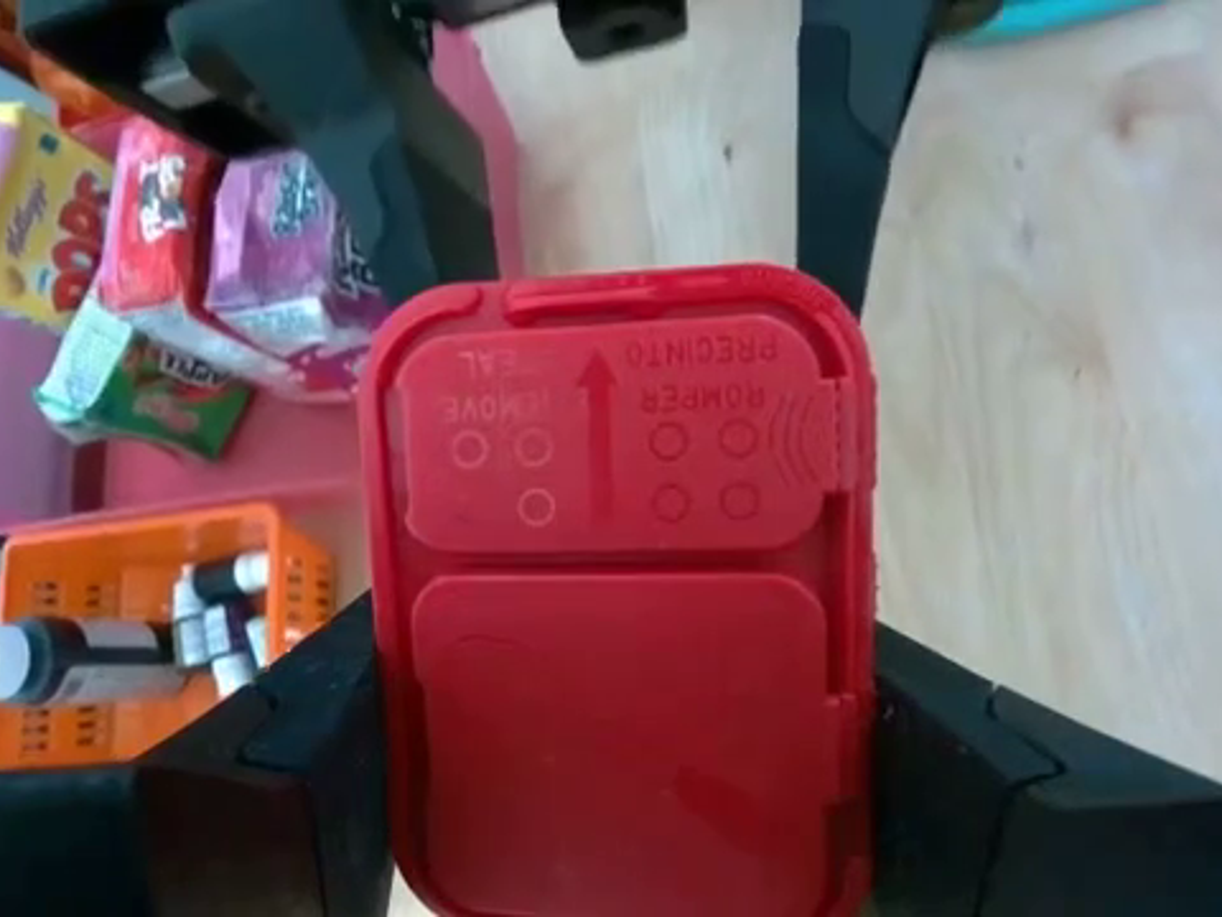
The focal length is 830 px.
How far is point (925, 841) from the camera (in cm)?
6.9
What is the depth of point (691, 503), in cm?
7.1
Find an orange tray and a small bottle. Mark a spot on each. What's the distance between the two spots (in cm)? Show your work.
Orange tray: at (98, 569), depth ≈ 38.2 cm
Small bottle: at (42, 661), depth ≈ 30.9 cm
Gap across the image ≈ 3.0 cm
Depth gap = 38.2 − 30.9 = 7.3 cm
Distance = √(gap across the image² + depth gap²) = √(3.0² + 7.3²) = 7.9 cm
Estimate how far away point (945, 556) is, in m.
0.27
